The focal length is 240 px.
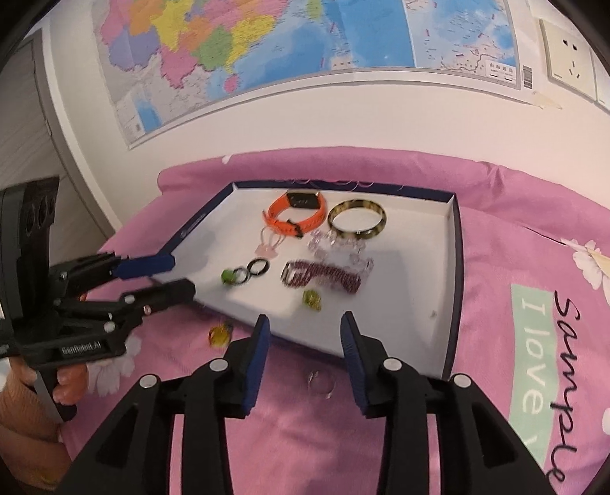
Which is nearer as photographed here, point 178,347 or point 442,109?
point 178,347

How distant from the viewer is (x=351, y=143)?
311mm

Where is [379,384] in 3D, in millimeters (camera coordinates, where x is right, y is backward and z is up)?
(25, -68, -46)

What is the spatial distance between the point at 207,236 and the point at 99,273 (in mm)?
160

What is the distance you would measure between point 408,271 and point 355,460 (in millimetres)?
150

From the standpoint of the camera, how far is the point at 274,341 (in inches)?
6.12

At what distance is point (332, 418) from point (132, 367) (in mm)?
195

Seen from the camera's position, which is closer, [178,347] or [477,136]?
[178,347]

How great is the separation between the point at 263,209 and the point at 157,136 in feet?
1.429

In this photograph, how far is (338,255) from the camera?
216 mm

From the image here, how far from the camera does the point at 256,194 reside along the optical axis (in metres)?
0.326

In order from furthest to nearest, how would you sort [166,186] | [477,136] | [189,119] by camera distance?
[166,186], [189,119], [477,136]

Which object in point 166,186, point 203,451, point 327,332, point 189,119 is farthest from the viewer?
point 166,186

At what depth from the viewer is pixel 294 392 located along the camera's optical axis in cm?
13.8

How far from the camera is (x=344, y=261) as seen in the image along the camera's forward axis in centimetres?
20.9

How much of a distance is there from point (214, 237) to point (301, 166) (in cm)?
16.5

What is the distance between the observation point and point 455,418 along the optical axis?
48mm

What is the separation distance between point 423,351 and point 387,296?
0.053 metres

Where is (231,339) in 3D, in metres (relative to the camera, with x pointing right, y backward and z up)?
(-0.060, -0.178, -0.074)

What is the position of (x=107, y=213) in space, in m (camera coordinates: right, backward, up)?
(-1.159, -1.046, 0.225)

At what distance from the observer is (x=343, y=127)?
301mm

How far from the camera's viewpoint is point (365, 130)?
0.288 m
